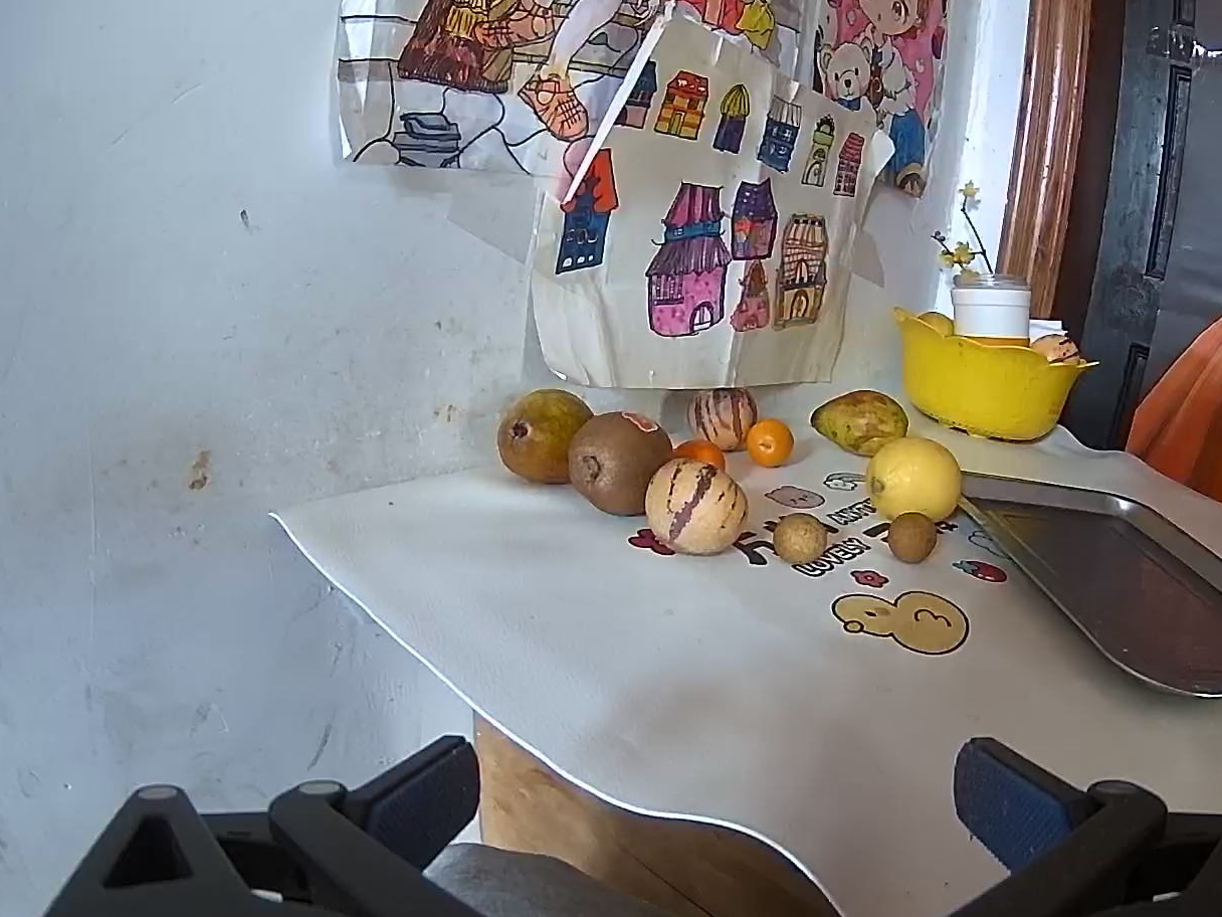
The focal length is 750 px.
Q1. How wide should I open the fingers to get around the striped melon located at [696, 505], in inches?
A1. Approx. 1.9 in.

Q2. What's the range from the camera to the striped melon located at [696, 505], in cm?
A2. Approx. 33.9 cm.

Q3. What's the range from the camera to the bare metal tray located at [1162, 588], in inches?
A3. Approx. 16.4 in.

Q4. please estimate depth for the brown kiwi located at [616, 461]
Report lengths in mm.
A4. Approx. 369 mm.

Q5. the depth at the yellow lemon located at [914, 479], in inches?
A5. Approx. 16.7 in.

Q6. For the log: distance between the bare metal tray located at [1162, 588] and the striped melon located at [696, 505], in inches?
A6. Approx. 12.1 in.

